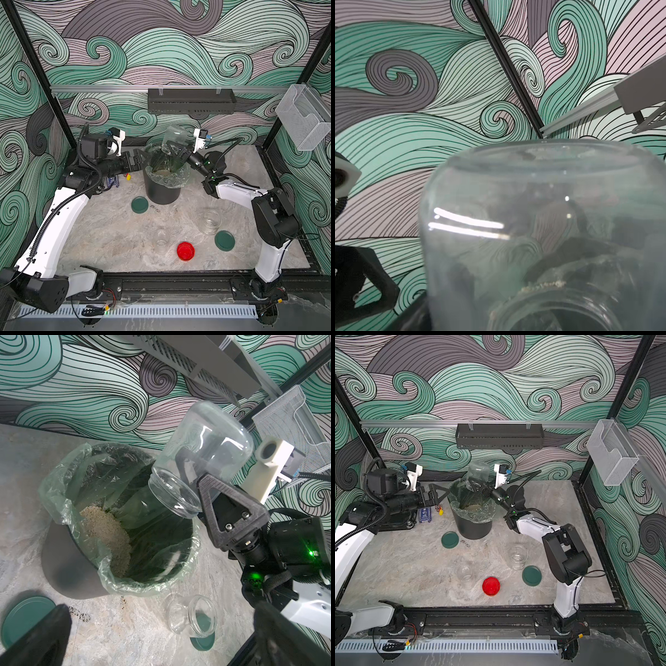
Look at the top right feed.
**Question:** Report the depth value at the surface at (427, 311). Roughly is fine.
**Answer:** approximately 0.08 meters

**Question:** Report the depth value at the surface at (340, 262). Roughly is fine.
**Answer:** approximately 0.26 meters

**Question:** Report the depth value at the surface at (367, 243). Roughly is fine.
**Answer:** approximately 0.62 meters

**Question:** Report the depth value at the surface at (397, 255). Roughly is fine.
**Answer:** approximately 0.63 meters

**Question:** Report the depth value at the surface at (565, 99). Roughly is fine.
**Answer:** approximately 0.54 meters

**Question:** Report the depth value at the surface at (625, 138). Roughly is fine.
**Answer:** approximately 0.42 meters

